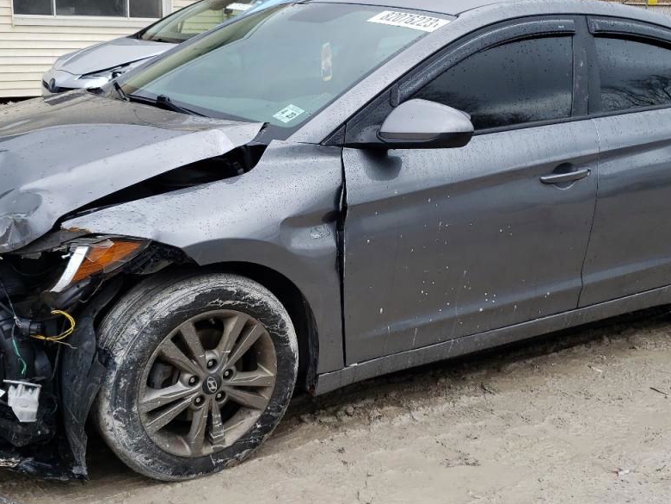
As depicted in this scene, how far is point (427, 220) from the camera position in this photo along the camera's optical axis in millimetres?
3340

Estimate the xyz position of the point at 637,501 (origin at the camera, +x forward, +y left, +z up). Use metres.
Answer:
(3.14, -1.09, -0.90)

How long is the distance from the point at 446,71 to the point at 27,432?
207 cm

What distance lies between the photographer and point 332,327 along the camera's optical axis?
3.23 meters

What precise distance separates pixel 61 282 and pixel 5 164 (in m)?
0.56

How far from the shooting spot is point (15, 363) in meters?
2.67

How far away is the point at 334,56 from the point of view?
3582 millimetres

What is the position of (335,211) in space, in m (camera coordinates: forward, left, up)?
(3.14, 0.00, 0.15)

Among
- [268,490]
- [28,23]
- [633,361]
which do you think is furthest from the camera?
[28,23]

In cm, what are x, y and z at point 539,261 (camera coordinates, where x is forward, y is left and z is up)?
(374, -88, -4)

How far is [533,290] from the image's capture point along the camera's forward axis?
12.4 feet

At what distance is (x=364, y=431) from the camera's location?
3.54m

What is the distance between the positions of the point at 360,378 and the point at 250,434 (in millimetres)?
501

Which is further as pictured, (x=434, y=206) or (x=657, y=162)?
(x=657, y=162)

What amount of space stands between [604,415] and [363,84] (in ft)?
5.93

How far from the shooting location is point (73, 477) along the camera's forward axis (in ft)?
9.20

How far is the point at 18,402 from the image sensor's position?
8.79ft

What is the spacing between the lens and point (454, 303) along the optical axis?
11.6 feet

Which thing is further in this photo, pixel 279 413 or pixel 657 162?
pixel 657 162

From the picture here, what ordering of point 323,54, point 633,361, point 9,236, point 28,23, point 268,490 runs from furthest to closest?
point 28,23 → point 633,361 → point 323,54 → point 268,490 → point 9,236

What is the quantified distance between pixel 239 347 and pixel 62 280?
69 cm

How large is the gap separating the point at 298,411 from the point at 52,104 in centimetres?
177

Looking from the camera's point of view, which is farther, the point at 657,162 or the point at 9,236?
the point at 657,162
